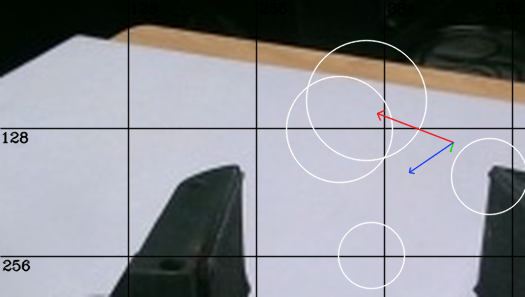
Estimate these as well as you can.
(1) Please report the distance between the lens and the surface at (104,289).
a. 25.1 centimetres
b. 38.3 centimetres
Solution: b. 38.3 centimetres
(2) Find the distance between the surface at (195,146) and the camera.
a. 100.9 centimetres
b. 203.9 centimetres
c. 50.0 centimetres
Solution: c. 50.0 centimetres
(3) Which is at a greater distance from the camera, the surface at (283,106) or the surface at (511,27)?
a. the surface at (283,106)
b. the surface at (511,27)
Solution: b. the surface at (511,27)
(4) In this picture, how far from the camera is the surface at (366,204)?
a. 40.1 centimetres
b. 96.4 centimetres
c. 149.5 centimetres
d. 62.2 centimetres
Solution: a. 40.1 centimetres
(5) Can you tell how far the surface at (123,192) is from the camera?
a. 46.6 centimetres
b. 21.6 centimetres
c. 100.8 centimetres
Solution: a. 46.6 centimetres
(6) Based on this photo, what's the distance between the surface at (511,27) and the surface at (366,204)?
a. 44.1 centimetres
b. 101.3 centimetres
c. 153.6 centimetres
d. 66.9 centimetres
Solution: c. 153.6 centimetres
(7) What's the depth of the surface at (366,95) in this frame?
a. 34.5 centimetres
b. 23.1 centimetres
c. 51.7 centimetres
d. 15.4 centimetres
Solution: c. 51.7 centimetres
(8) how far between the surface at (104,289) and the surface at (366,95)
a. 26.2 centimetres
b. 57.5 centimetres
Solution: a. 26.2 centimetres
